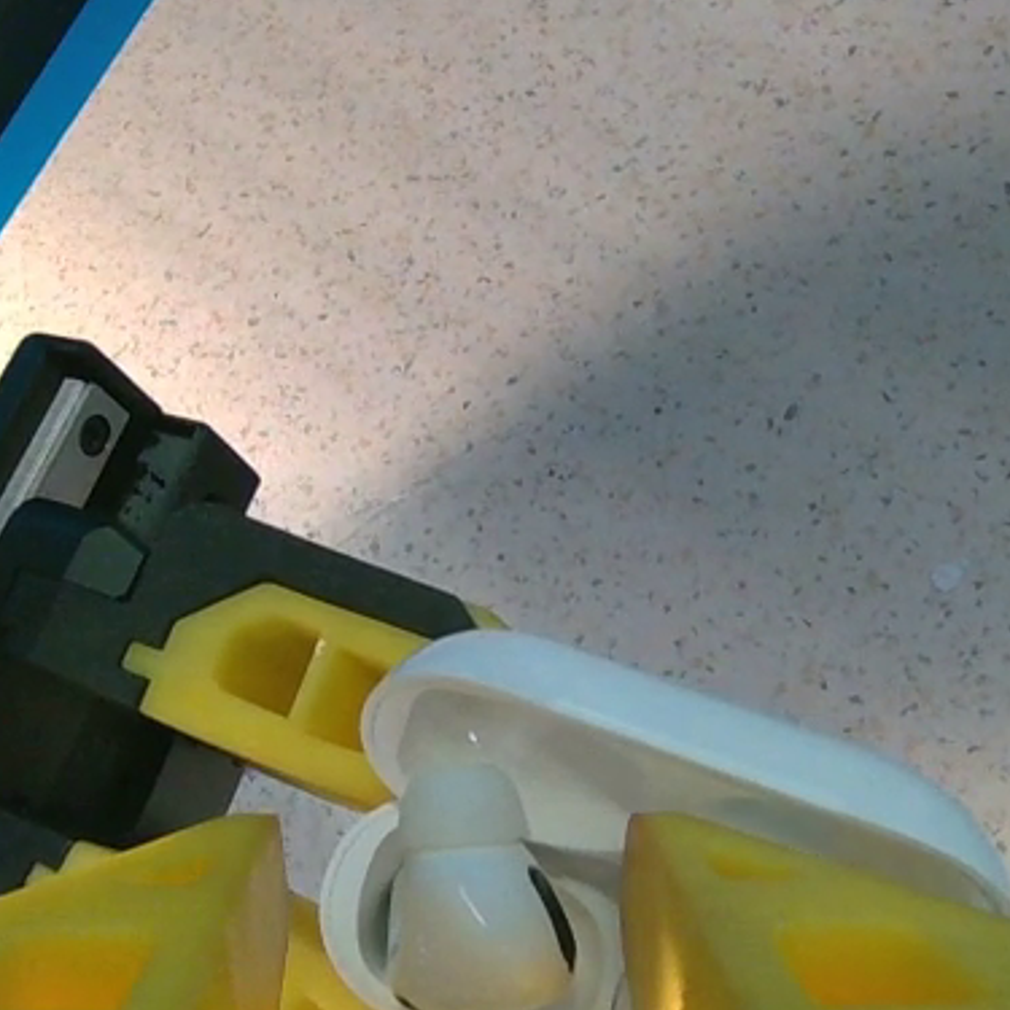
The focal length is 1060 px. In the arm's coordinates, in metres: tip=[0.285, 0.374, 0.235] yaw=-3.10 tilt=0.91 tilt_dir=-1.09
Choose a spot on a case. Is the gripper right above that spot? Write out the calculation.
Case: pixel (707, 750)
Going straight down, the gripper lands at: (492, 866)
Offset right in the image ≈ 0.021 m
Offset up in the image ≈ 0.010 m
Image right, in the arm's axes = (cos(yaw), sin(yaw)) = (cos(-3.10), sin(-3.10)) = (-0.999, -0.042)
Image up, in the arm's axes = (-sin(yaw), cos(yaw)) = (0.042, -0.999)
Move = offset right × image right + offset up × image up = 0.021 × (-0.999, -0.042) + 0.010 × (0.042, -0.999) = (-0.021, -0.011) m
Target = tip + move = (0.285, 0.374) + (-0.021, -0.011) = (0.264, 0.363) m
Distance to move = √((-0.021)² + (-0.011)²) = 0.024 m
Lined up (within 0.02 m)? 0.024 ≥ 0.02, so no
